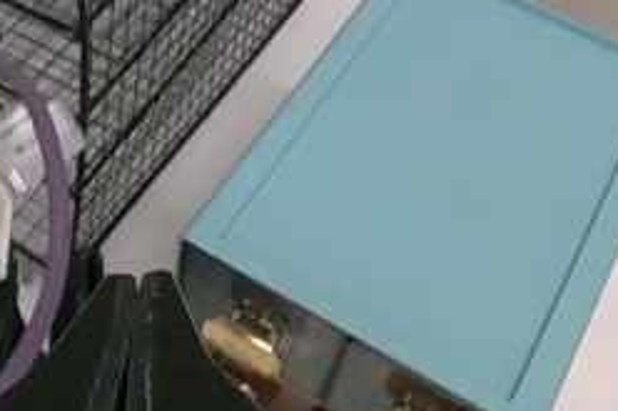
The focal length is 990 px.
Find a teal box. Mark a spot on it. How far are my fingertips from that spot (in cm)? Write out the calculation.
Where the fingertips would meet: pixel (142, 294), depth ≈ 14.9 cm
Teal box: pixel (447, 188), depth ≈ 43.4 cm
Ahead = object depth − fingertip depth = 43.4 − 14.9 = 28.5 cm
Right of the fingertips ≈ 12.4 cm
Down from the fingertips ≈ -1.0 cm
Total distance = √(ahead² + right² + down²) = √(28.5² + 12.4² + (-1.0)²) = 31.1 cm
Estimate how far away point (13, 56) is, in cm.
66.1
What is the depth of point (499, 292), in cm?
40.4
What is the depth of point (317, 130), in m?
0.45
